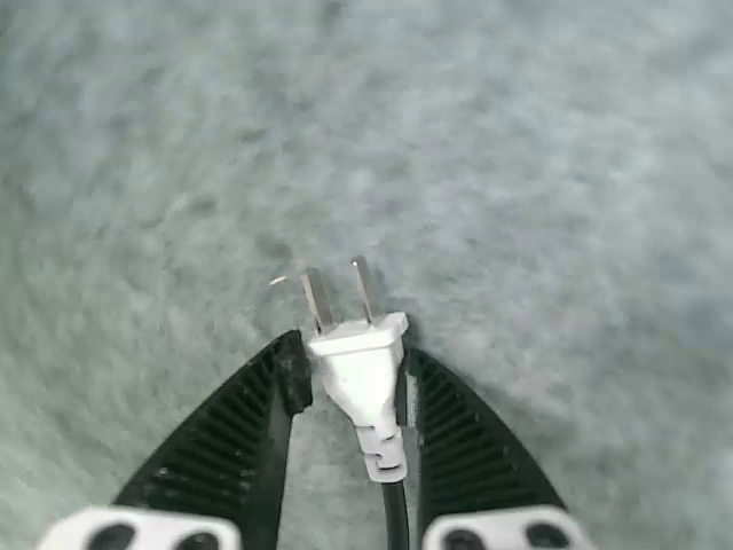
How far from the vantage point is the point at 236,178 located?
0.127 meters

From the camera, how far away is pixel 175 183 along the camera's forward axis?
0.133m

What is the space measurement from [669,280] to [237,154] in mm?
101

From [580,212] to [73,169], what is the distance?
12.9 cm

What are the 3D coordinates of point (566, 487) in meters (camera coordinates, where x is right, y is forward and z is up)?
(0.049, 0.133, -0.054)

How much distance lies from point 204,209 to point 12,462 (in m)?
0.147

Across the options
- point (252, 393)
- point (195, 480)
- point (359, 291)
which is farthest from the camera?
point (359, 291)

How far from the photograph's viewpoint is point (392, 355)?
116 mm

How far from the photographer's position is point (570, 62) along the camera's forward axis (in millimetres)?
99

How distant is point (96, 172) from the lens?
0.453 ft

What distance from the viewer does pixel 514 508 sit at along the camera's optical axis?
0.080 meters

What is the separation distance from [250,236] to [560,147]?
0.251ft

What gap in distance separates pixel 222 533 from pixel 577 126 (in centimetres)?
9.4

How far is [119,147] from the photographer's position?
0.134 m

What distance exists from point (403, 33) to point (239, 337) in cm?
8.9

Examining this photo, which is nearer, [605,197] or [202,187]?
[605,197]

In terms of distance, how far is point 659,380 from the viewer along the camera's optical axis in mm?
116

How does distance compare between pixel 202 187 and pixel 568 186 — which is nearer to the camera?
pixel 568 186

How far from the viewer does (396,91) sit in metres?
0.110

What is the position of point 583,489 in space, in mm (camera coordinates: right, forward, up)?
(53, 132, -54)

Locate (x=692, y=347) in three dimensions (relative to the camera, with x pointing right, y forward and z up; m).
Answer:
(0.068, 0.111, -0.015)

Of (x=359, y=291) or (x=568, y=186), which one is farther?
(x=359, y=291)

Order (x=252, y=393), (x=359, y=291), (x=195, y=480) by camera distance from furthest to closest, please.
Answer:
(x=359, y=291)
(x=252, y=393)
(x=195, y=480)
